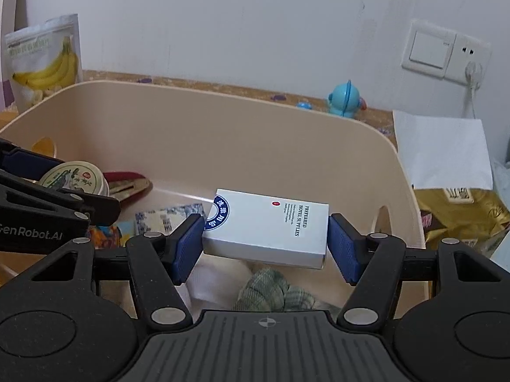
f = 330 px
1. To put the white box @ (246, 225) where the blue toy @ (343, 101) is, should it go right or left in the photo?
right
2. Tell me whether the gold packet @ (470, 216) has to head closer to the camera or farther from the camera to reach the white box @ (246, 225).
closer
3. Destination is the white box @ (246, 225). Moving the blue toy @ (343, 101) there: closer to the camera or farther from the camera?
closer
